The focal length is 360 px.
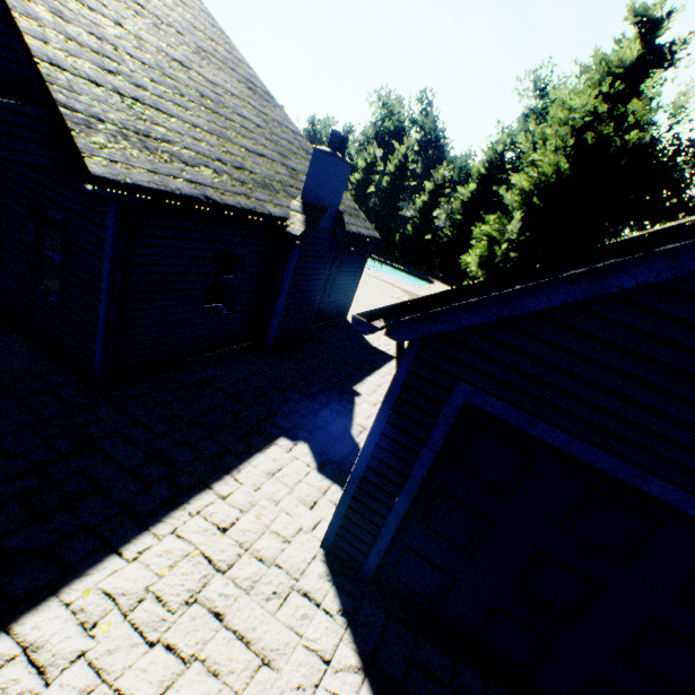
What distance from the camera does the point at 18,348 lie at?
6513mm

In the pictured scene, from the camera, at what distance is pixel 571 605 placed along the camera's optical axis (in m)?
3.68

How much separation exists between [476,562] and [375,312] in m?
3.01

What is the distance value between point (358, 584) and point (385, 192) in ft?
157

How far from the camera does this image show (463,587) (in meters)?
4.16

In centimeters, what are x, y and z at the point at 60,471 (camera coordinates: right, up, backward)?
(-369, -160, -462)

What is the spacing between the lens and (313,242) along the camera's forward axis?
371 inches

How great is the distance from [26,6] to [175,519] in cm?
721

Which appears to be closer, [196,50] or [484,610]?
[484,610]

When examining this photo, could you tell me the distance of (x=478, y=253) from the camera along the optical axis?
33250 mm

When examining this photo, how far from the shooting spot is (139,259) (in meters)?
6.05

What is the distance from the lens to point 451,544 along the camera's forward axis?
4127mm

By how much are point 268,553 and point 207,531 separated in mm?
820

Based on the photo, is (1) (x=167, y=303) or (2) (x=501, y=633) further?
(1) (x=167, y=303)

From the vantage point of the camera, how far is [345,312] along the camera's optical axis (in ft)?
50.0

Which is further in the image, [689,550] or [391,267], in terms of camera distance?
[391,267]

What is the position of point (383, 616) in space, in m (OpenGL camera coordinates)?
(0.43, -3.24, -4.33)

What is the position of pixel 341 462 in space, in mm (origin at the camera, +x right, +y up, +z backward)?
(-107, -2128, -6657)

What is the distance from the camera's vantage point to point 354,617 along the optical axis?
13.8ft

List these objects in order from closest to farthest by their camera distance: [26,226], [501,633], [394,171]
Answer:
[501,633] → [26,226] → [394,171]

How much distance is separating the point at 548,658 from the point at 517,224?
109 ft

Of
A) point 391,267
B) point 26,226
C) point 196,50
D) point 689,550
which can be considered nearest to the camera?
point 689,550

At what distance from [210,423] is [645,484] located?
602cm
